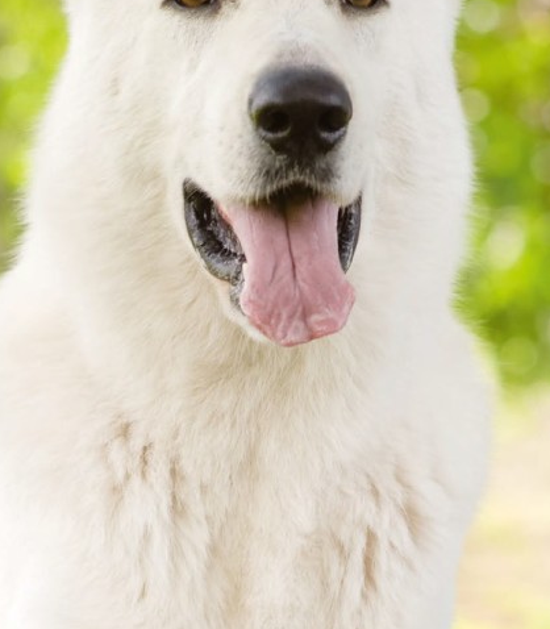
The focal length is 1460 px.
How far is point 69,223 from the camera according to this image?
9.28ft

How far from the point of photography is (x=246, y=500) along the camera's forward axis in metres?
2.67

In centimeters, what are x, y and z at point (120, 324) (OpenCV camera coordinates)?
(-30, 2, 277)

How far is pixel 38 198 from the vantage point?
9.55 feet

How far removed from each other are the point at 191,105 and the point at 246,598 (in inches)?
35.3

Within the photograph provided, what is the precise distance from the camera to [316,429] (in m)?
2.74

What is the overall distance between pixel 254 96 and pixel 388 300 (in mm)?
529

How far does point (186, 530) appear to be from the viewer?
103 inches

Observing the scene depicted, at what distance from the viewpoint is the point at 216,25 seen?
2.73 metres

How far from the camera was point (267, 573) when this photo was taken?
2602mm

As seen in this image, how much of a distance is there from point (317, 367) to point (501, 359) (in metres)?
8.96

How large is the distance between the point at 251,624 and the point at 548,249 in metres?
6.30

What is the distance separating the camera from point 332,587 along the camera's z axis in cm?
263

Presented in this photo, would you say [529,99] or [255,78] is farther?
[529,99]

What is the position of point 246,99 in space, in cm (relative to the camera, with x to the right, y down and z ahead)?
(-5, -37, 253)

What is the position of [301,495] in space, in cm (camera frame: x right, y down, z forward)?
(5, 33, 267)

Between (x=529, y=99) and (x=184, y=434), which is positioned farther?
(x=529, y=99)

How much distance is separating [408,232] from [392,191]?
0.09 metres

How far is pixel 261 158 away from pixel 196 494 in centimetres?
62

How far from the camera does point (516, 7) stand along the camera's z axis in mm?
8736

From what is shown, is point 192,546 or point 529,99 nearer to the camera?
point 192,546
